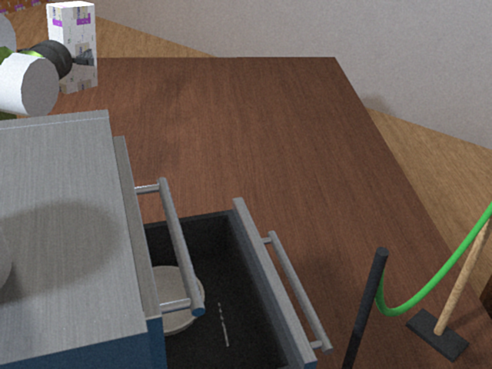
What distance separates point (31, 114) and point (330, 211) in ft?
2.334

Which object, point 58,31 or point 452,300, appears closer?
point 452,300

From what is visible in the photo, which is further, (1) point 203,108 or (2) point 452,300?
(1) point 203,108

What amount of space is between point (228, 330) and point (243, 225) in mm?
115

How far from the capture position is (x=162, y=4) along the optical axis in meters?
3.814

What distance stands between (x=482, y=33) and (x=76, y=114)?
8.805 feet

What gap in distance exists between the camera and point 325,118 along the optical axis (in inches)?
61.40

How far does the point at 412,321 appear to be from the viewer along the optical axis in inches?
37.16

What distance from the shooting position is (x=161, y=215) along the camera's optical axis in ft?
3.833

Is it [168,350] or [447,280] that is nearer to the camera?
[168,350]

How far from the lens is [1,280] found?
0.313m

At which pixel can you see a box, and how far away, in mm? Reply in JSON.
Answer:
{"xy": [77, 38], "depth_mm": 1025}

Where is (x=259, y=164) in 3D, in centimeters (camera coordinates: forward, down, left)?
(134.9, -5.5, -3.7)

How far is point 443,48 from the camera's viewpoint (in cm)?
278.9

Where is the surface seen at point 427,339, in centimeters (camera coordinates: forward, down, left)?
(91.8, 28.6, -33.6)

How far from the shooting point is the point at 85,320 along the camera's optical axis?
298 mm

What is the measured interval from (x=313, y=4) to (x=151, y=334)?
10.072ft

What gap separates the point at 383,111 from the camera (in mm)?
3193
